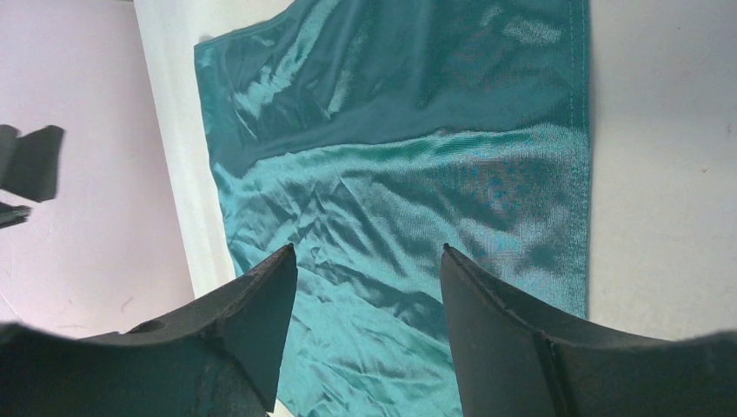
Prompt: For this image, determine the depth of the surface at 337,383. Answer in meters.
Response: ~0.383 m

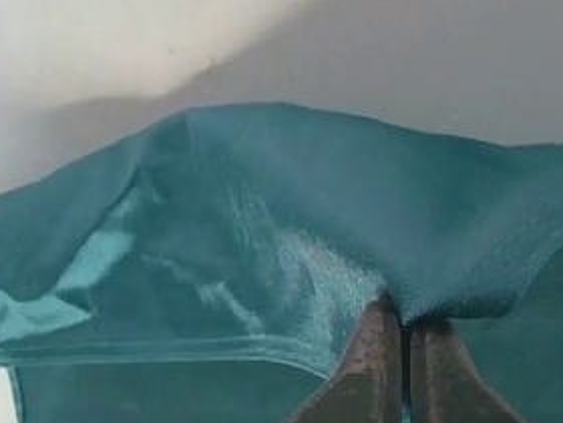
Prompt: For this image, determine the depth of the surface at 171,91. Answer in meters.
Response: ~0.390 m

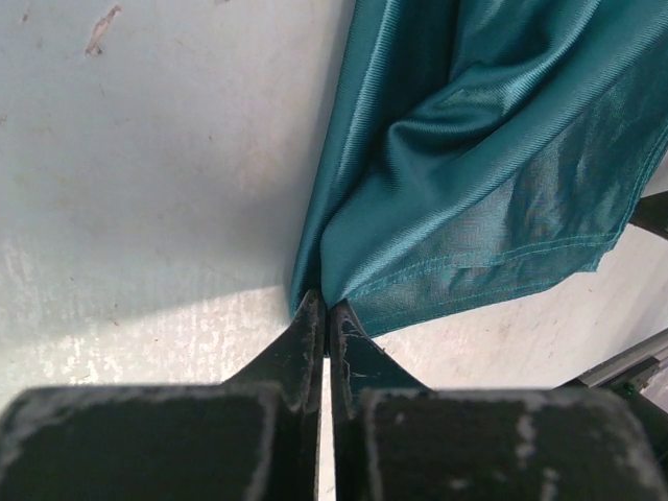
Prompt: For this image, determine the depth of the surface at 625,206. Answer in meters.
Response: ~0.257 m

